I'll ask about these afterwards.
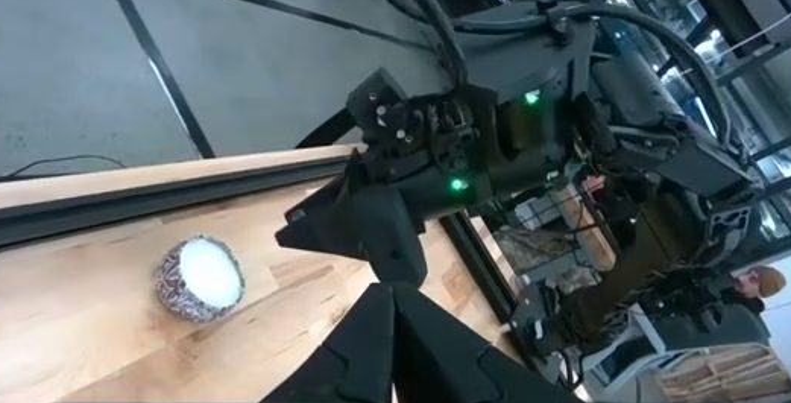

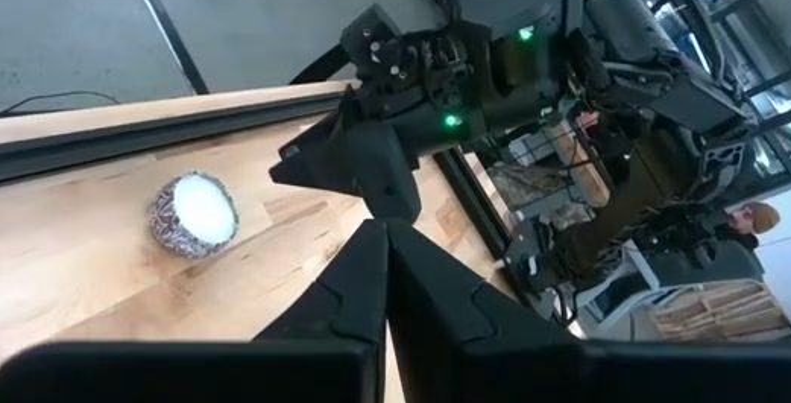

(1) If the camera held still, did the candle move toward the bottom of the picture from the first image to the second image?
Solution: no
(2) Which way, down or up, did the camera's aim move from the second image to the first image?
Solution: up
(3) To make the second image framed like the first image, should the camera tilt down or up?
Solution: up
